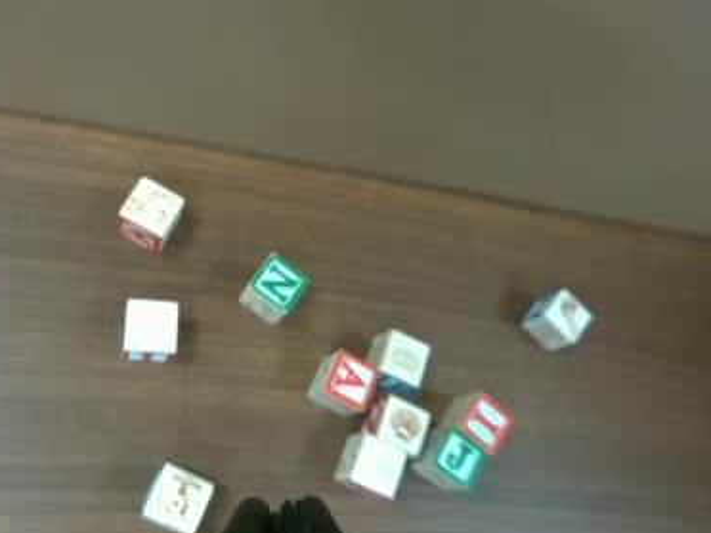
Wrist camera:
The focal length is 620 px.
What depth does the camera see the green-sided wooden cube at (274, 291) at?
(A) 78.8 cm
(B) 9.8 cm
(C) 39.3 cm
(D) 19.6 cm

C

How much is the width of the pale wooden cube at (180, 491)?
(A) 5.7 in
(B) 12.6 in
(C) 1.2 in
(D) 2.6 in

C

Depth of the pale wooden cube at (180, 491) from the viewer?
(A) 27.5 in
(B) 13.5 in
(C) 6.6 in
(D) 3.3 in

B

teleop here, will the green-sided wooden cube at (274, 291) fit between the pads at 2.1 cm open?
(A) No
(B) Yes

A

